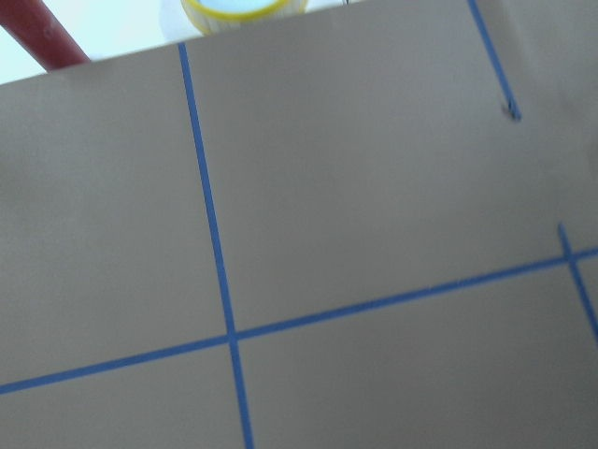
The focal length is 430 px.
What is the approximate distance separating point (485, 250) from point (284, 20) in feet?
1.20

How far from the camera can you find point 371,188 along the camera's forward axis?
504mm

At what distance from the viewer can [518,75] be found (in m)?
0.53

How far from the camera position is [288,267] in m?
0.49

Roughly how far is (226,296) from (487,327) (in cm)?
28.5

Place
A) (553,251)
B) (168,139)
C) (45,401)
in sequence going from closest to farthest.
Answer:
(45,401), (553,251), (168,139)

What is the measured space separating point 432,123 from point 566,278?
8.99 inches

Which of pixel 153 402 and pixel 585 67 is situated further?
pixel 585 67

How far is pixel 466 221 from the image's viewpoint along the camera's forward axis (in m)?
0.49

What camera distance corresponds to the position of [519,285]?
1.549 ft

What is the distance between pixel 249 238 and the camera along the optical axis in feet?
1.65

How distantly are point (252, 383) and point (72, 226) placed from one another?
26.6cm

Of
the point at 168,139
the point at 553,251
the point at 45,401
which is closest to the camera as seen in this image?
the point at 45,401

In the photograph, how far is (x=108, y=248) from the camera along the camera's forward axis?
49.0 cm

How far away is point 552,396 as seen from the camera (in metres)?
0.45

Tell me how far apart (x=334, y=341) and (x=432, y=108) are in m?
0.29

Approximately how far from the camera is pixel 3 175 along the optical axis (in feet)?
1.64

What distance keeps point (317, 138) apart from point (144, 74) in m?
0.24

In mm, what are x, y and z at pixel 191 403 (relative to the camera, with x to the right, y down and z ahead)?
(-114, 186, 459)

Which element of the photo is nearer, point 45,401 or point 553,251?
point 45,401

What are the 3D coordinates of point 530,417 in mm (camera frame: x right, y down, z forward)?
(236, 195, 442)

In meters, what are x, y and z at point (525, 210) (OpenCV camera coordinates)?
(0.257, -0.019, 0.494)

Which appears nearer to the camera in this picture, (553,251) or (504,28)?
(553,251)
